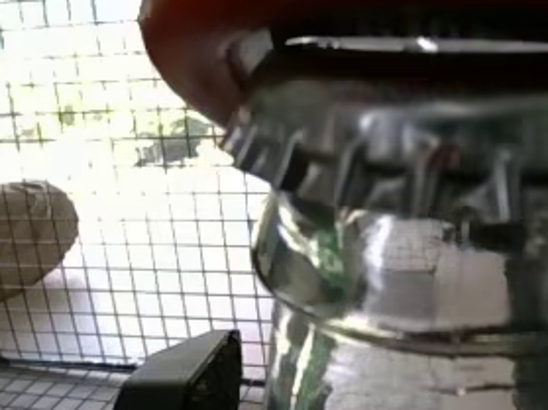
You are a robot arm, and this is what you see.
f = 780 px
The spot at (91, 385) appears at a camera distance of 37.8cm.
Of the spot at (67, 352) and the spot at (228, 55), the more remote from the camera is the spot at (67, 352).
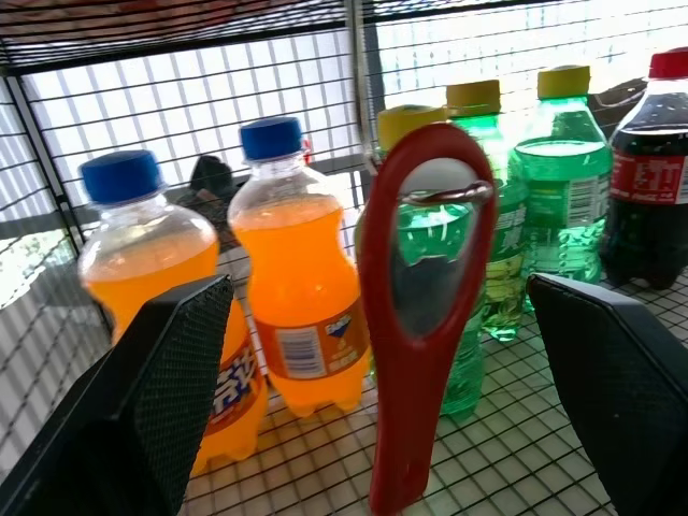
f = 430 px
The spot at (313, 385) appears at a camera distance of 23.3cm.
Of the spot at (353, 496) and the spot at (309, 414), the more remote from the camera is the spot at (309, 414).
